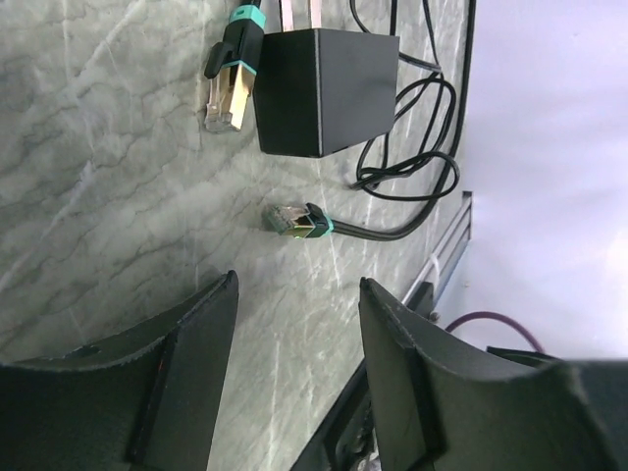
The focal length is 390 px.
How much distance lies between the plug at [232, 66] and the gold-tipped connector at [232, 85], point to point? Use centimeters.
0.7 cm

The gold-tipped connector at [232, 85] — real length? Use centimeters.
2.1 cm

Measure the width of the gold-tipped connector at [232, 85] from the image. Use centimeters.
1.2 cm

